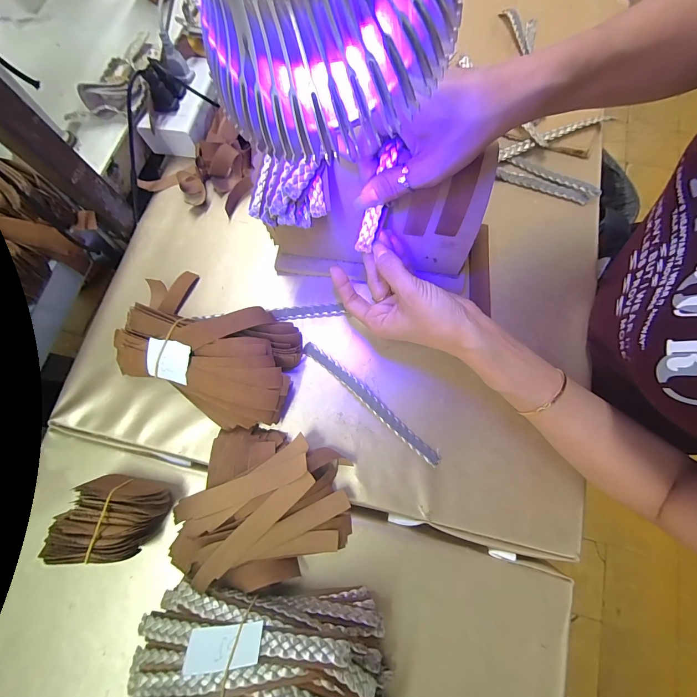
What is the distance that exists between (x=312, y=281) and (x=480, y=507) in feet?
0.93

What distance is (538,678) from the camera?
0.27 metres

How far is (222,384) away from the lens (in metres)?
0.29

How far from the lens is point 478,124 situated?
0.651 feet

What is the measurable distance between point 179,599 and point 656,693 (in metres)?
1.23

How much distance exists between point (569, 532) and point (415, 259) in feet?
0.97

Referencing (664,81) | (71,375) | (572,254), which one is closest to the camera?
(664,81)

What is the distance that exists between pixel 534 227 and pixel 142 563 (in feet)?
1.75

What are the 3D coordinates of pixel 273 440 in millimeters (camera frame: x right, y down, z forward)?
(-70, 86, 298)

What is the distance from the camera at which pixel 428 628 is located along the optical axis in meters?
0.28

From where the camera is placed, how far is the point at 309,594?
10.95 inches

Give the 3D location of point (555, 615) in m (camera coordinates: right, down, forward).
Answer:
(0.183, 0.235, 0.279)

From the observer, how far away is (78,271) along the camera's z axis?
1.142ft

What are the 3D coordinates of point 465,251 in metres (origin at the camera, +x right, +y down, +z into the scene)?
(0.113, -0.094, 0.305)

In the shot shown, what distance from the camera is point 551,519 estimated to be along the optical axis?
0.30m

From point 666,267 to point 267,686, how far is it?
1.285 feet

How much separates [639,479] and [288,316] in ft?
1.10

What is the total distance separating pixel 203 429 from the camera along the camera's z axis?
314mm

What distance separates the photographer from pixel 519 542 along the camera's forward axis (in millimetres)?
289

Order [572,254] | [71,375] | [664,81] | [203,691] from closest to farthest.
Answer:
[203,691] → [664,81] → [71,375] → [572,254]

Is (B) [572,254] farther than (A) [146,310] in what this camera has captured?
Yes

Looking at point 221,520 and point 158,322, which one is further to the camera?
point 158,322

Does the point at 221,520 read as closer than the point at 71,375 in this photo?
Yes
